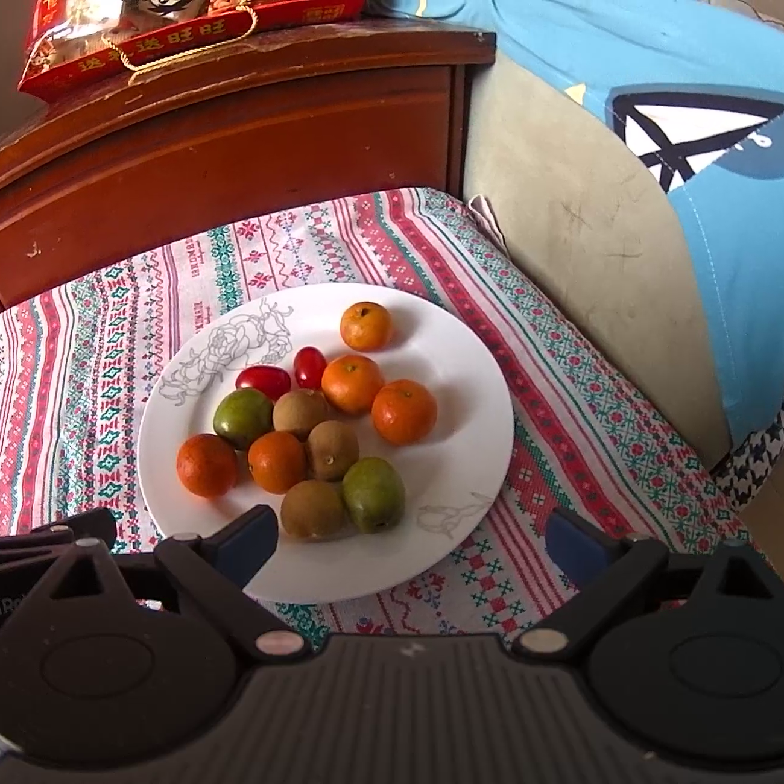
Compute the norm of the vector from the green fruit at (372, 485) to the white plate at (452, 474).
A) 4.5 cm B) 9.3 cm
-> A) 4.5 cm
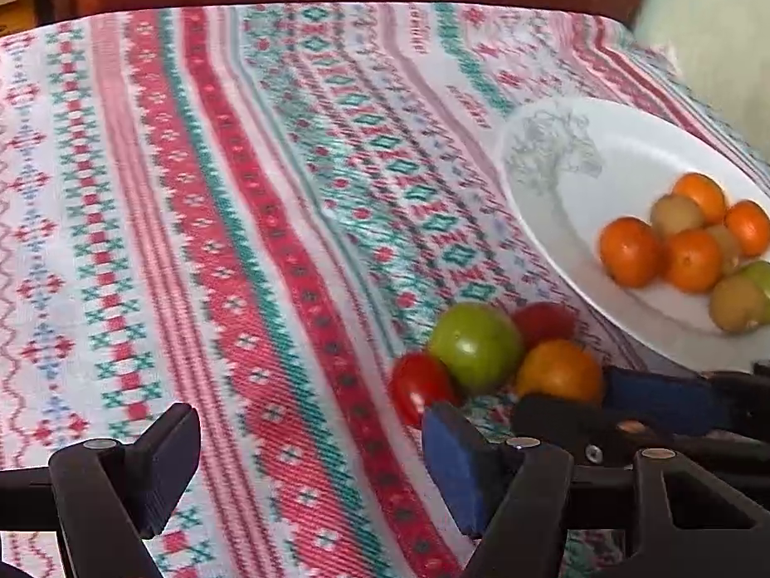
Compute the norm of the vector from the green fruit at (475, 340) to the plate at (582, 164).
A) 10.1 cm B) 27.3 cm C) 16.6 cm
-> C) 16.6 cm
